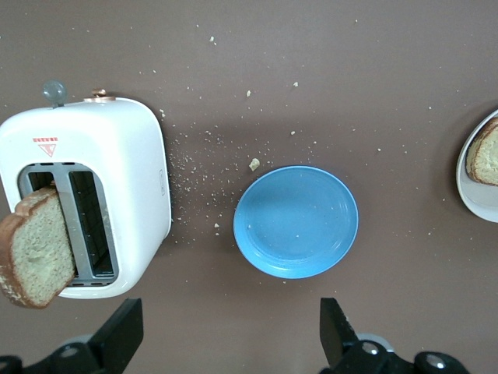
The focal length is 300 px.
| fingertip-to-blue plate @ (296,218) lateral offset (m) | right: 0.083 |
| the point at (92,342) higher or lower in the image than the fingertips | lower |
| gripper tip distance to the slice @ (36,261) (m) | 0.238 |
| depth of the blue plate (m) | 0.492 |
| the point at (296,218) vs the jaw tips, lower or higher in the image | higher |
